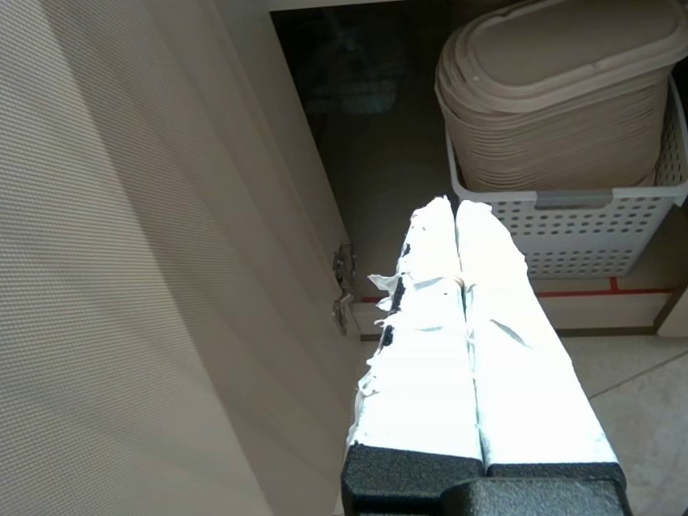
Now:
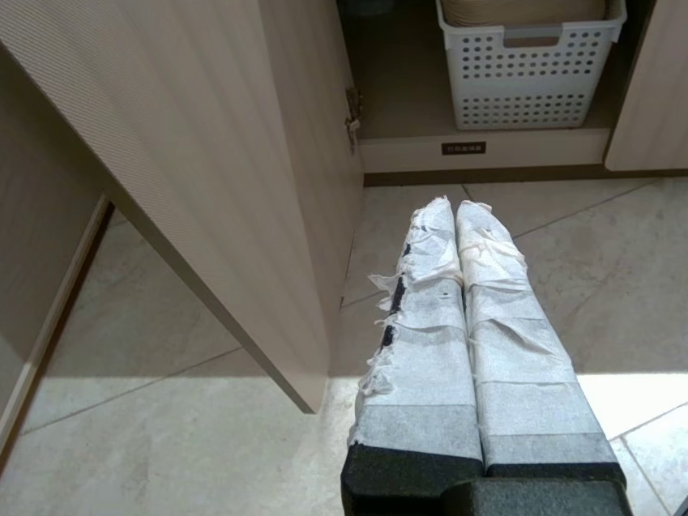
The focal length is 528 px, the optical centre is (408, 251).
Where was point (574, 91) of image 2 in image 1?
[620, 247]
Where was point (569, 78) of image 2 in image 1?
[615, 236]
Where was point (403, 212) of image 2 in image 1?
hidden
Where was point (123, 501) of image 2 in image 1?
out of view
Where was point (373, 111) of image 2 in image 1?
[370, 251]
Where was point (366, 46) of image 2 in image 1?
[363, 157]
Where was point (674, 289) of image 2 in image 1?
out of view
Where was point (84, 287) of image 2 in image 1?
hidden
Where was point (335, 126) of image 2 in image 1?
[319, 325]
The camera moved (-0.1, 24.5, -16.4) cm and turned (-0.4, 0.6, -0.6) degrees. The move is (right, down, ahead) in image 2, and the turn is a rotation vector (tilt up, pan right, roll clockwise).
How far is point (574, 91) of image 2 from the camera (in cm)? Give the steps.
Same point in image 1: (620, 247)
Lens distortion: small
With the camera's turn undone = (620, 247) rotated by (0.4, -0.6, 0.6) degrees = (614, 246)
Parallax in y = 246 - 91 = 155 px
Pixels from centre = 246 - 251 = -5 px
Depth = (focal length * move down - pixels from centre * move ahead) / parallax = (528 * 24.5 - (-5) * (-16.4)) / 155 = (12936 - 82) / 155 = 12854 / 155 = 82.9 cm
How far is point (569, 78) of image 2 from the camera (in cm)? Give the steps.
Same point in image 1: (615, 236)
Lens distortion: small
With the camera's turn undone = (615, 236) rotated by (0.4, -0.6, 0.6) degrees = (609, 235)
Parallax in y = 235 - 78 = 157 px
Pixels from centre = 235 - 251 = -16 px
Depth = (focal length * move down - pixels from centre * move ahead) / parallax = (528 * 24.5 - (-16) * (-16.4)) / 157 = (12936 - 262.4) / 157 = 12673.6 / 157 = 80.7 cm
